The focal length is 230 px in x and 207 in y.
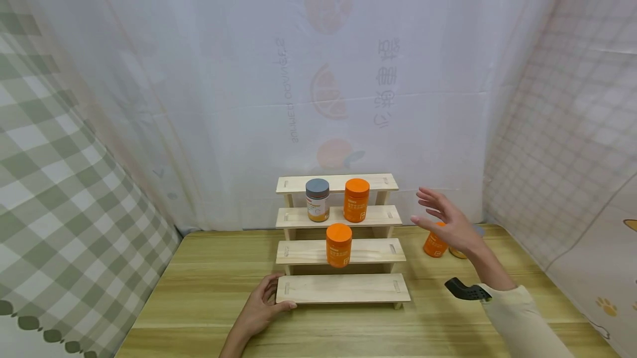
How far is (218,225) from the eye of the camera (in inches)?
29.74

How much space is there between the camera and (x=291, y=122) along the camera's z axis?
0.549 m

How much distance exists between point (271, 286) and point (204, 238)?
1.001 feet

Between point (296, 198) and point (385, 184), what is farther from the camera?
point (296, 198)

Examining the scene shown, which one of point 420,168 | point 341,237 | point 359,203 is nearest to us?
point 341,237

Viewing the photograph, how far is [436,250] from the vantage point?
630 mm

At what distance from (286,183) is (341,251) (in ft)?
0.755

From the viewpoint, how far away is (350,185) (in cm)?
50.3

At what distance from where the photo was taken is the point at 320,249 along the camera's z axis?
56.0 cm

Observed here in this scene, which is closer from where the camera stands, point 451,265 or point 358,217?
point 358,217

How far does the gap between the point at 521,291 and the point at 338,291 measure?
325mm

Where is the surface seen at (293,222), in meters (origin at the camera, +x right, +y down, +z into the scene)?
(-0.048, 0.119, 0.561)

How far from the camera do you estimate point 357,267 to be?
1.973ft

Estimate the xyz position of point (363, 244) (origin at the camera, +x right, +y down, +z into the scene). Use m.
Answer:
(0.124, 0.178, 0.566)

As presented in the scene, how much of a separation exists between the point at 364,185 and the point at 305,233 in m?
0.329

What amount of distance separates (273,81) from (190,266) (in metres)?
0.593

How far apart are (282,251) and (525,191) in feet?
2.085

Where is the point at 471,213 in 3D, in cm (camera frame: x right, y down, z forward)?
(48.7, 11.9, 71.1)

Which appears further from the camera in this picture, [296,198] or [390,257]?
[296,198]

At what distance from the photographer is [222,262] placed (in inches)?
26.04

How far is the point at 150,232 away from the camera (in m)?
0.603

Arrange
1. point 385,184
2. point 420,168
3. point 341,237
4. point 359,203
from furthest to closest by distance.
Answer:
1. point 420,168
2. point 385,184
3. point 359,203
4. point 341,237

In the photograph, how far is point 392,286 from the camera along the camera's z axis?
1.734 feet
